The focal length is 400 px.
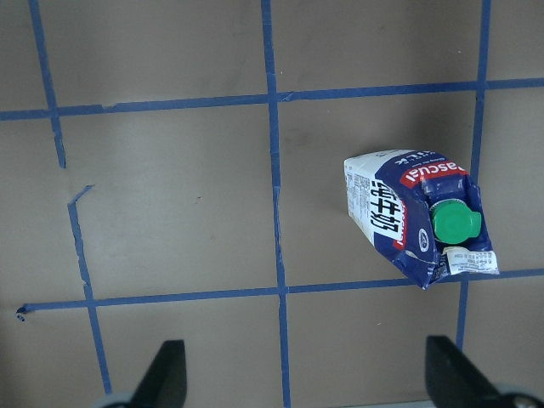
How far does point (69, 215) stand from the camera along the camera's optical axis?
0.465m

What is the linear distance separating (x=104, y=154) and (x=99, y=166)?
1.5cm

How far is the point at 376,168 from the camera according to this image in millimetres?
359

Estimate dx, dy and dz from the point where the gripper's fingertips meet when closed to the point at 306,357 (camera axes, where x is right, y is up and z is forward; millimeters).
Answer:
(32, -147, 368)

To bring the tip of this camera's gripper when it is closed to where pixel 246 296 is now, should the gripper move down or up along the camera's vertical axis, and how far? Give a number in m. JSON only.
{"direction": "down", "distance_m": 0.059}

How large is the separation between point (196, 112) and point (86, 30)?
5.51 inches

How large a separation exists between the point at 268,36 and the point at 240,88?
62 millimetres

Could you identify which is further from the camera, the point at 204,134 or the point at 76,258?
the point at 76,258

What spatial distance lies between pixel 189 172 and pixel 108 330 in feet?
0.776

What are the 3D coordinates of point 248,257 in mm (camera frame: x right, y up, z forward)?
(-31, -67, 487)

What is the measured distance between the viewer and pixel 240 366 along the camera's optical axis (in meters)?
0.529

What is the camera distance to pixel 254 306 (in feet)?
1.657

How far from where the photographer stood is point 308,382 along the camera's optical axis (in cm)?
53.9

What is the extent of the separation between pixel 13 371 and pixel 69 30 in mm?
439

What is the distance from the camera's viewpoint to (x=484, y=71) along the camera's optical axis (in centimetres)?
43.7

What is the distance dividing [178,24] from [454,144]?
0.335 m

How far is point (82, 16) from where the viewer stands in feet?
1.343

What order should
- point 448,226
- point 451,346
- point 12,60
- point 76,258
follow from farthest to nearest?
point 76,258, point 12,60, point 448,226, point 451,346

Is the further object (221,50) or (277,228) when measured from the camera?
(277,228)

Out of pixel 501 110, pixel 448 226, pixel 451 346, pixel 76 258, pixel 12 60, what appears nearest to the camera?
pixel 451 346

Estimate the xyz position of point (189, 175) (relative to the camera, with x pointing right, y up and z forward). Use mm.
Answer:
(-98, 33, 457)

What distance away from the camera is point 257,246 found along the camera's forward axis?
48.3 centimetres

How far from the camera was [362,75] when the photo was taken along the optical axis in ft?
1.423

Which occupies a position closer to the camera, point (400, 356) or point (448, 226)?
point (448, 226)

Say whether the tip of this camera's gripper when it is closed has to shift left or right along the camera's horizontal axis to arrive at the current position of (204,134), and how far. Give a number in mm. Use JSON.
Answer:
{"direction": "left", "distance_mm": 90}

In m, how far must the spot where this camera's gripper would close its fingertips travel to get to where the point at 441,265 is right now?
0.173

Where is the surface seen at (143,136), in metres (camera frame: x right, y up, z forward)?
(-0.146, 0.076, 0.444)
